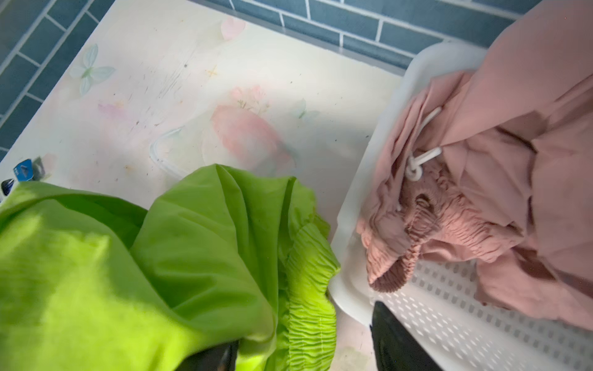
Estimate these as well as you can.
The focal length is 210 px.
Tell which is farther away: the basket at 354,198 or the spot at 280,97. the spot at 280,97
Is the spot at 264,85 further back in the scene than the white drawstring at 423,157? yes
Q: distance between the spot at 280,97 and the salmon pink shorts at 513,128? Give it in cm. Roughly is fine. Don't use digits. thirty centimetres
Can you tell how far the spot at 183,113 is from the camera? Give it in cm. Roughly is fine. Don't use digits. thirty-eight centimetres
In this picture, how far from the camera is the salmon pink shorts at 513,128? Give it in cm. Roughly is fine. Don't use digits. eighteen centimetres
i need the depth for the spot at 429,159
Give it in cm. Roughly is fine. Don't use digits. twenty centimetres
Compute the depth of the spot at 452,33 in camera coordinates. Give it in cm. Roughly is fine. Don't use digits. twenty-seven centimetres
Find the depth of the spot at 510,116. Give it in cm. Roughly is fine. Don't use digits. seventeen centimetres
